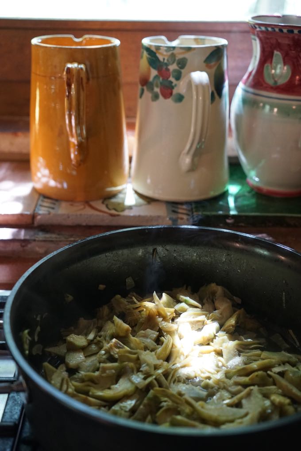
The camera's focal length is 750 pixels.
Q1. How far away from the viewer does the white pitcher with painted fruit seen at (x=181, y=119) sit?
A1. The camera sees the white pitcher with painted fruit seen at (x=181, y=119) at a depth of 35.0 inches.

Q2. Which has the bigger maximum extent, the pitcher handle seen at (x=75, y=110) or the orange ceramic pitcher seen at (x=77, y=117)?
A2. Looking at the pitcher handle seen at (x=75, y=110) and the orange ceramic pitcher seen at (x=77, y=117), the one that is larger in reality is the orange ceramic pitcher.

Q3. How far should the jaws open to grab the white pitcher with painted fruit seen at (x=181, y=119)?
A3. The true width of the white pitcher with painted fruit seen at (x=181, y=119) is 4.3 inches.

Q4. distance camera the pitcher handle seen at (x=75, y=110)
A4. The pitcher handle seen at (x=75, y=110) sits 33.7 inches from the camera.

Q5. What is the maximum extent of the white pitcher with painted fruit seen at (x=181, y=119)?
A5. At its longest, the white pitcher with painted fruit seen at (x=181, y=119) measures roughly 7.8 inches.

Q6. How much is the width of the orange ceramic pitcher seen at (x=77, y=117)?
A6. The real width of the orange ceramic pitcher seen at (x=77, y=117) is roughly 4.4 inches.

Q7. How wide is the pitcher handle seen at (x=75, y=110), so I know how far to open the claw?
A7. A grasp on the pitcher handle seen at (x=75, y=110) requires a jaw opening of about 0.9 inches.

